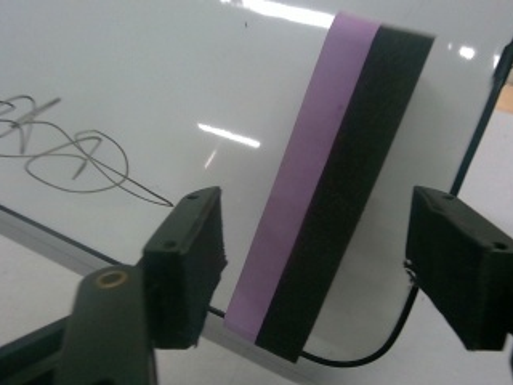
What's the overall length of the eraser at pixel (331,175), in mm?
My estimate is 121 mm.

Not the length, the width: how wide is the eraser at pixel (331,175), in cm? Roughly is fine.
Something like 3 cm.

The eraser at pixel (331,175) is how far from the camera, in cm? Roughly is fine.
The depth is 12 cm.

